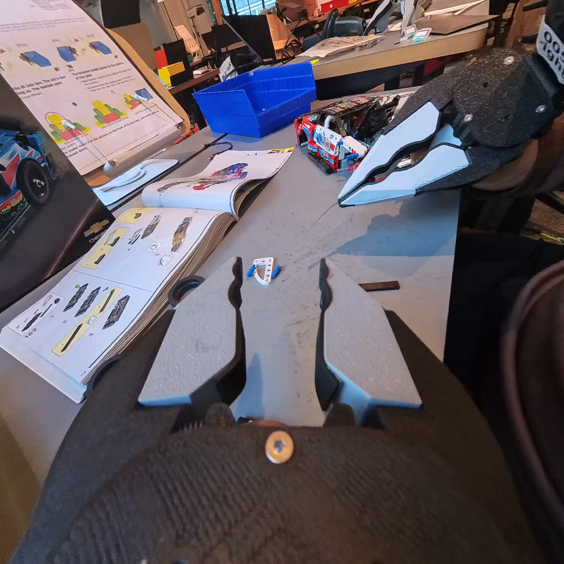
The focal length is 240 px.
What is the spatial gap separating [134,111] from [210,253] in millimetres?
432

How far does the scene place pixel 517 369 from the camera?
0.588ft

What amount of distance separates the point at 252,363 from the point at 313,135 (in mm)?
406

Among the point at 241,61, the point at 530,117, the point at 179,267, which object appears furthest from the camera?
the point at 241,61

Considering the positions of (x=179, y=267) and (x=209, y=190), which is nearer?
(x=179, y=267)

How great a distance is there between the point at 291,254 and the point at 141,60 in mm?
627

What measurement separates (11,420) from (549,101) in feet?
1.615

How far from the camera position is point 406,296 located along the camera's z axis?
0.203m

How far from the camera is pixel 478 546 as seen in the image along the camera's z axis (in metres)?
0.038

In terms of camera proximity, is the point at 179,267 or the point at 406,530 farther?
the point at 179,267

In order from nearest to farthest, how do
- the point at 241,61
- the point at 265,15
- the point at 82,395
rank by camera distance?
the point at 82,395 < the point at 265,15 < the point at 241,61

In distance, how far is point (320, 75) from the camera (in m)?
0.670

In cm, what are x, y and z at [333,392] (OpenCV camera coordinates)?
(1.6, 3.3, 7.1)

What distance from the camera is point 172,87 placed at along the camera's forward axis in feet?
5.546

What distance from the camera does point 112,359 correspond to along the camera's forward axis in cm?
20.9

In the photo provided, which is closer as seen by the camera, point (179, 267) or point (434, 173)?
point (434, 173)

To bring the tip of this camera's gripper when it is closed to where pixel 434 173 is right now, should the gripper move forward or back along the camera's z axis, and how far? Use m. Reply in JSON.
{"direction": "forward", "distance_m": 0.043}

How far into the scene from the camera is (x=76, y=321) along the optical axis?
10.23 inches

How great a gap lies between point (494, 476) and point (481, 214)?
3.035 feet

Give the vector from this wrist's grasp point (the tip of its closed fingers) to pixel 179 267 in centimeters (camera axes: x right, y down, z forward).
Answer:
(-11.6, -0.2, 11.7)

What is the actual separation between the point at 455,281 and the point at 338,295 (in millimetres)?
282

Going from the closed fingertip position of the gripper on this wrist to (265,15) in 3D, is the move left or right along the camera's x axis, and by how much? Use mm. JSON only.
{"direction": "left", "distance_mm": 66}

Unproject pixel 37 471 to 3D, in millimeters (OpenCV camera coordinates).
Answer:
(-178, 138, 172)

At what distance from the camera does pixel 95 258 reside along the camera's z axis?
331 mm

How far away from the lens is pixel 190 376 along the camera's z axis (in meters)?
0.068

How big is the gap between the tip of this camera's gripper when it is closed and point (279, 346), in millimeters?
83

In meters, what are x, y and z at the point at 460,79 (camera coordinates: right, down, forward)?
(0.139, -0.158, 0.185)
